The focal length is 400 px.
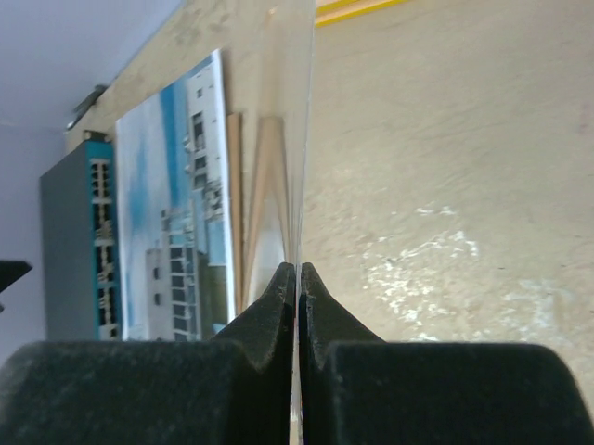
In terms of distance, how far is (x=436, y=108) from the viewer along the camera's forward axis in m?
0.27

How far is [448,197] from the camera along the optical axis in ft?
0.87

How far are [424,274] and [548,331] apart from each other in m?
0.08

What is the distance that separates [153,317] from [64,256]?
0.28m

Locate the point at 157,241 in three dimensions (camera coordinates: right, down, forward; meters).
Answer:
(-0.189, 0.026, 0.546)

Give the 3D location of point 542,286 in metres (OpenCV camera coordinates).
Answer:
(0.139, 0.036, 0.225)

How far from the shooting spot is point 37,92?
28.87 inches

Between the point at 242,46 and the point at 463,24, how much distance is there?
236 millimetres

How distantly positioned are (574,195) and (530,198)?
0.071ft

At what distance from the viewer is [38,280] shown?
2.699ft

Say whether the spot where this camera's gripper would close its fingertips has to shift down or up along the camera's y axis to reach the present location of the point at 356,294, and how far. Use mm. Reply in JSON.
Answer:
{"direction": "down", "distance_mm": 39}

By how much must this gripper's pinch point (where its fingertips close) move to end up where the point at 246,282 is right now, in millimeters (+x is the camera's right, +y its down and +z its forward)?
(-51, 44, 262)

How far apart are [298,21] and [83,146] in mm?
442

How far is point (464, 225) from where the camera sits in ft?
0.84

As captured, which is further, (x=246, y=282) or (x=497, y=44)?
(x=246, y=282)

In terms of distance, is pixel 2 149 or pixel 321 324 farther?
pixel 2 149

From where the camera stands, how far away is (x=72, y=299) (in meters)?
0.69

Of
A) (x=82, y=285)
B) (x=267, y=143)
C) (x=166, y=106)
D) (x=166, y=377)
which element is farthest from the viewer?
(x=82, y=285)

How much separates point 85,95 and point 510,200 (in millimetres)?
778

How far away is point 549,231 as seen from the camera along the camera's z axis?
22.2 cm

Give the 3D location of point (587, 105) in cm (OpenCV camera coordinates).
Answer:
(15.4, -6.2, 21.0)

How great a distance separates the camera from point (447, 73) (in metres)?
0.26

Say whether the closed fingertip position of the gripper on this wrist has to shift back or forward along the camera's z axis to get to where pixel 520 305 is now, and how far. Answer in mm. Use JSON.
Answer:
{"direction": "forward", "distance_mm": 84}

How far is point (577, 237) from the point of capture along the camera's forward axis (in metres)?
0.21

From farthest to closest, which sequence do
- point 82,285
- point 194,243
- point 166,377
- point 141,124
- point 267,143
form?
point 82,285 → point 141,124 → point 194,243 → point 267,143 → point 166,377

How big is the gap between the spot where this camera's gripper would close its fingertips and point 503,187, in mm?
159

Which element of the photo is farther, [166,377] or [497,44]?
[497,44]
